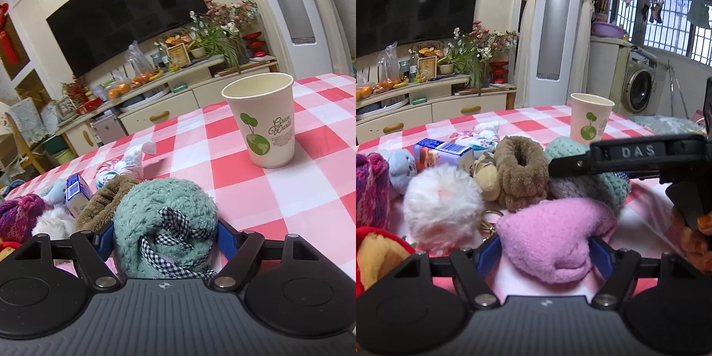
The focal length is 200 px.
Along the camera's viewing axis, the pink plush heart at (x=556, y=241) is 11.3 cm out.
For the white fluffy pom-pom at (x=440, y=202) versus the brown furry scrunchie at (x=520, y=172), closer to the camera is the white fluffy pom-pom.
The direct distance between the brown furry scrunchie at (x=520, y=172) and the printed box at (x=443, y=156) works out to 7.6 cm.
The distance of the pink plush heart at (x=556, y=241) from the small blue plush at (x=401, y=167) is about 16.8 cm.
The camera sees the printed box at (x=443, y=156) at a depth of 17.7 cm.
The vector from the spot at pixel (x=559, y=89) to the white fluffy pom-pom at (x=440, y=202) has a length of 141.8 cm.
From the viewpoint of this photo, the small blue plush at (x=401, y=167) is 17.6 cm away.
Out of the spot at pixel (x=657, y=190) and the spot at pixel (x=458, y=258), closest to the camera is the spot at pixel (x=458, y=258).
